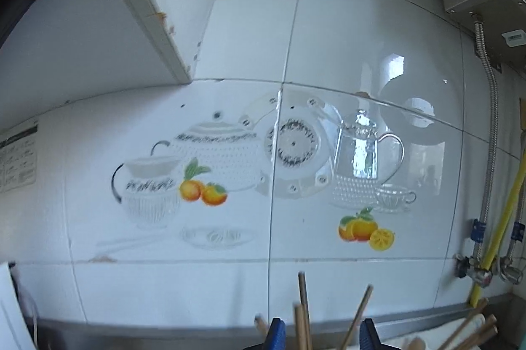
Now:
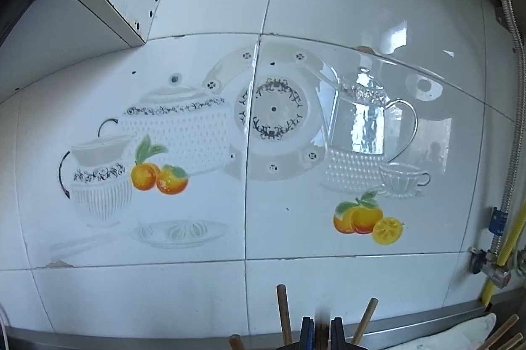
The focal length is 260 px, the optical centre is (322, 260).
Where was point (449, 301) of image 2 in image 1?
[439, 302]
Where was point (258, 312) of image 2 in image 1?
[277, 304]
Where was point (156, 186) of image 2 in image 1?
[200, 199]
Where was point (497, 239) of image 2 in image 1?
[478, 246]
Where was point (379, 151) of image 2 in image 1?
[374, 175]
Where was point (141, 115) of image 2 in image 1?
[190, 141]
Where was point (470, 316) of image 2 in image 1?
[459, 315]
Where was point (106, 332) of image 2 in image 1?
[140, 322]
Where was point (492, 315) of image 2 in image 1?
[481, 315]
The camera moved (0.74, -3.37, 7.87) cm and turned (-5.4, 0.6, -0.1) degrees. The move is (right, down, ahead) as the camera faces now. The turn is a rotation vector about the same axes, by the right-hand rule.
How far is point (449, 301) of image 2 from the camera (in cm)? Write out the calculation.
In image 1: (439, 302)
Lens distortion: too large to triangulate
Depth by eye: about 43.3 cm
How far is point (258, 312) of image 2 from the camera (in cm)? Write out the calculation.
In image 1: (277, 304)
Lens distortion: small
With the camera's turn undone = (277, 304) rotated by (5.4, -0.6, 0.1) degrees = (275, 279)
Disparity in y = 279 - 312 = -33 px
Pixels from centre = 279 - 260 = 19 px
Depth = (focal length * move down - pixels from centre * move ahead) / disparity = (260 * (-3.37) - 19 * 7.87) / (-33) = (-876.2 - 149.53) / (-33) = -1025.73 / (-33) = 31.1 cm
